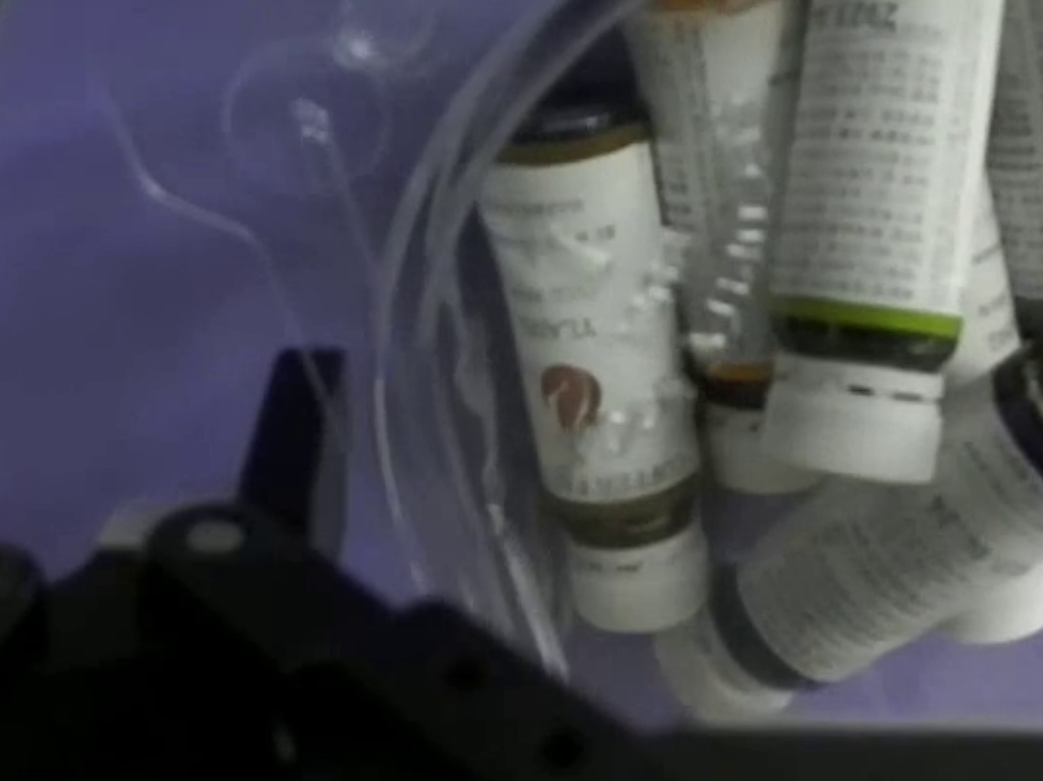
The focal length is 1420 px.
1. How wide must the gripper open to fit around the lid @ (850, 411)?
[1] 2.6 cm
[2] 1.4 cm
2
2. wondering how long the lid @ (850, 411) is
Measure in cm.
2.1 cm.
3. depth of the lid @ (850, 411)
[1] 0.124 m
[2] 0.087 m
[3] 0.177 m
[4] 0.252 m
3
